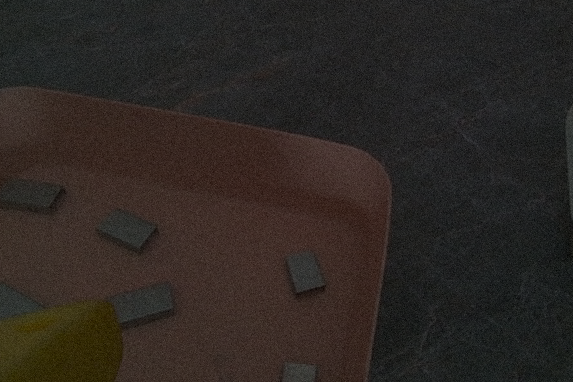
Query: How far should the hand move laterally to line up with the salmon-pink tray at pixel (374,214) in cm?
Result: Probably 1.0 cm to the right.
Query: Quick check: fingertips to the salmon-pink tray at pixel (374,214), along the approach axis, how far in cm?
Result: Something like 10.6 cm.
